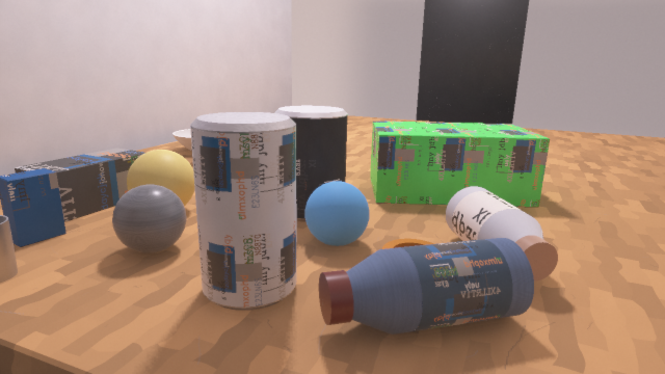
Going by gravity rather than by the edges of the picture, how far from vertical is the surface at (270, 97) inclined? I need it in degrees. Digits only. 0
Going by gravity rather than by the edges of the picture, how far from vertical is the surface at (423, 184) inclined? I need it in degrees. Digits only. 0
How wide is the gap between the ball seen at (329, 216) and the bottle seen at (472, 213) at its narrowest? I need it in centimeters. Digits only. 7.4
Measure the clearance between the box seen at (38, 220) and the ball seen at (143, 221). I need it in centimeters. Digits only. 6.9
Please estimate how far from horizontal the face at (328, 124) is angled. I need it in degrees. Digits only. 90
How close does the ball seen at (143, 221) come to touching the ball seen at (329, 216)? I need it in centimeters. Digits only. 10.1
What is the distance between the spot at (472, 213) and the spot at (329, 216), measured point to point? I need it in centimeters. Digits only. 11.8
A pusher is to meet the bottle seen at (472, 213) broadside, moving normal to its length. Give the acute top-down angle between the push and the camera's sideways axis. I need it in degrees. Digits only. 9
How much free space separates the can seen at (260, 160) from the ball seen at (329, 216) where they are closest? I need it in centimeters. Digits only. 4.2
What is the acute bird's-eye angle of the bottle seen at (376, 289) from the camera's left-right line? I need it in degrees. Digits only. 15
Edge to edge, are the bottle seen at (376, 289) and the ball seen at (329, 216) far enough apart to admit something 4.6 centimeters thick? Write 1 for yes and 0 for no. 1
